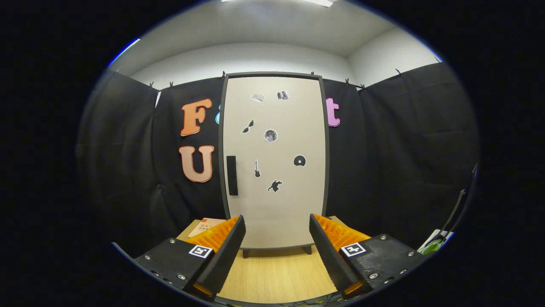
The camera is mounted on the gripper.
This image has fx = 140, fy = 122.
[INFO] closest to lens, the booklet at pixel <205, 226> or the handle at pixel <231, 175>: The handle
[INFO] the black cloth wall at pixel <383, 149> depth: 92.1 centimetres
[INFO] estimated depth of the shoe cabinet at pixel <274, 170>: 44.1 centimetres
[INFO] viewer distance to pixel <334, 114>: 106.0 centimetres
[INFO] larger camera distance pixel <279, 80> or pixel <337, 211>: Pixel <337, 211>
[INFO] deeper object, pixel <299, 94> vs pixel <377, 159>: Pixel <377, 159>
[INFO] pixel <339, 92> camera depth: 105.9 centimetres
